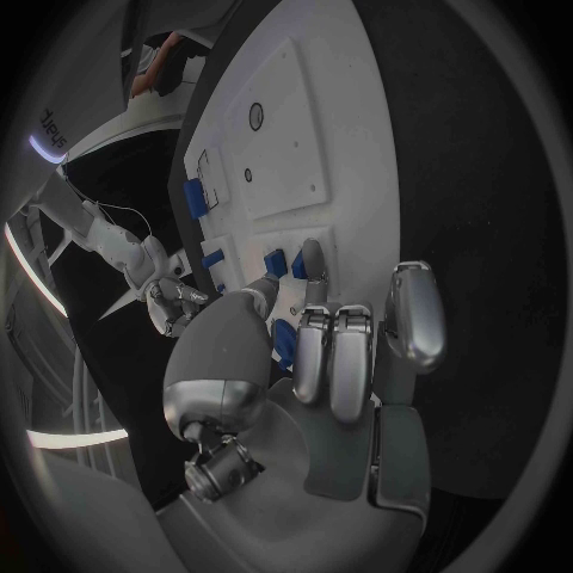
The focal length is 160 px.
**Question:** What's the camera-distance offset of point <158, 417> beyond point <297, 302>?
A: 11 cm B: 40 cm C: 77 cm D: 21 cm
**Answer:** C

**Question:** Where along the depth axis is the peg @ <271, 264>, counting from the camera?
A: 27 cm B: 15 cm
**Answer:** B

**Question:** distance from camera to point <190, 221>?
A: 71 cm B: 41 cm
**Answer:** B

**Question:** Farther one, point <406, 225> or point <307, 191>?
A: point <406, 225> B: point <307, 191>
**Answer:** B

